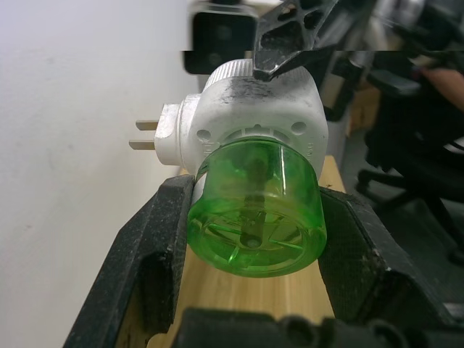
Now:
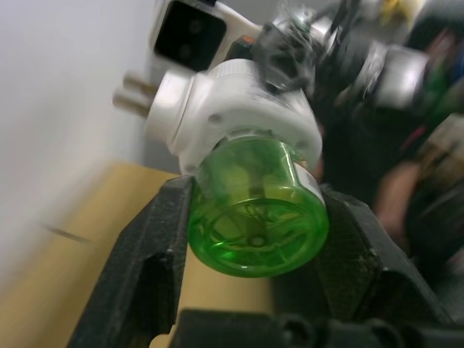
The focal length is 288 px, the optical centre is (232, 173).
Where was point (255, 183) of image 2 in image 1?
moved
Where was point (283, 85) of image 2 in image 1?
moved
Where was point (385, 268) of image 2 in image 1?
on the gripper
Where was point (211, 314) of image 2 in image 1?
on the gripper
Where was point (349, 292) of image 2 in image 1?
on the gripper
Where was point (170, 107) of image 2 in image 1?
moved
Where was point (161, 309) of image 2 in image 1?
on the gripper
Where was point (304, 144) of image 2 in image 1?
moved
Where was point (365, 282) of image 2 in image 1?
on the gripper
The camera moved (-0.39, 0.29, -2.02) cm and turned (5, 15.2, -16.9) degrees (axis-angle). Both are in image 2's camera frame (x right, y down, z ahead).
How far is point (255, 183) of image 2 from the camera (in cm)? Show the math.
Match in image 1: it moved, so can't triangulate
Depth ≈ 8.4 cm
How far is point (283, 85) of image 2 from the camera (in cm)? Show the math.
Match in image 1: it moved, so can't triangulate
Depth ≈ 11.2 cm
